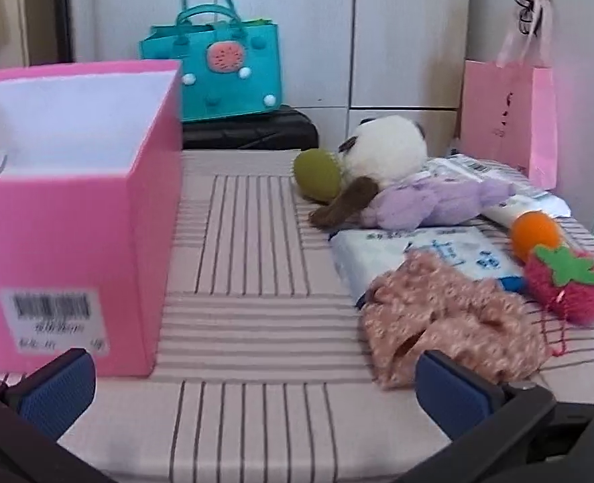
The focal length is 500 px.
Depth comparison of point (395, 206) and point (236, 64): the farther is point (236, 64).
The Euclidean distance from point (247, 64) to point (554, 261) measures eighty-seven centimetres.
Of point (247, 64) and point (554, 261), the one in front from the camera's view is point (554, 261).
